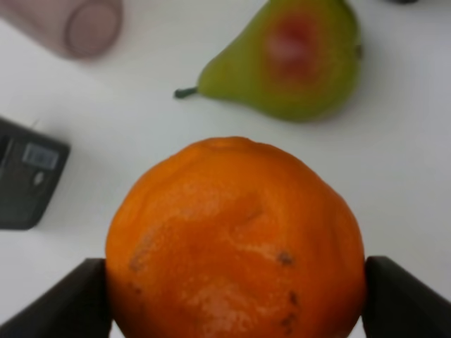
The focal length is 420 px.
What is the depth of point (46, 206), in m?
0.294
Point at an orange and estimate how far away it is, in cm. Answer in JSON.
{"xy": [235, 239], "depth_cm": 9.5}
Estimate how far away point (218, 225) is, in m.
0.096
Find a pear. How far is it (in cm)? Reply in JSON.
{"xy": [291, 57], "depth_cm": 20.8}
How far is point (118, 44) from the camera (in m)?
0.299
